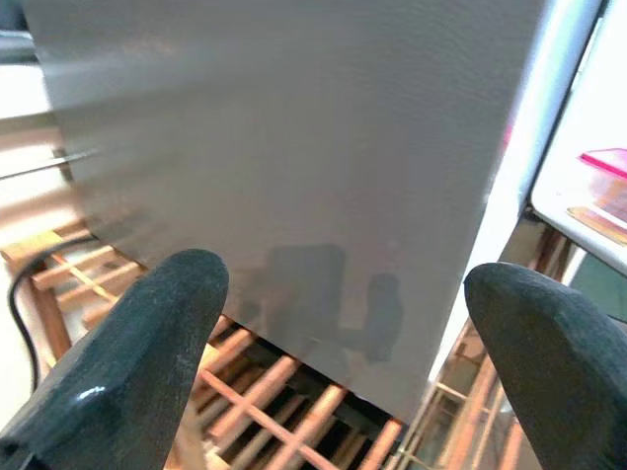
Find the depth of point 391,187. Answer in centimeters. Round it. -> 22
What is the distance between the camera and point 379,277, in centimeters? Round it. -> 25
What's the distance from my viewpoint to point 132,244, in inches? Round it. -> 17
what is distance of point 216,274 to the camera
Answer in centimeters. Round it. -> 9
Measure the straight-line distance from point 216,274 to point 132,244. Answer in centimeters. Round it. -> 39
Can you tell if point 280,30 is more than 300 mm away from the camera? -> Nope
